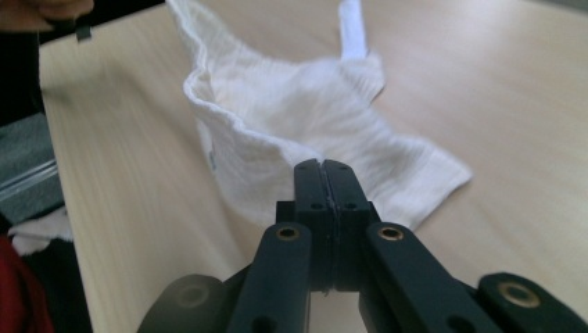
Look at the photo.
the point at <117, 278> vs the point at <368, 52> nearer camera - The point at <117, 278>.
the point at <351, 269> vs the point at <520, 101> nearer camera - The point at <351, 269>.
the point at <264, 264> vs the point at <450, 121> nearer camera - The point at <264, 264>.
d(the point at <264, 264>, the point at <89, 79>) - 401 mm.
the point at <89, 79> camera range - 357 mm.
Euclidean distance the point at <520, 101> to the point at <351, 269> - 281 mm.
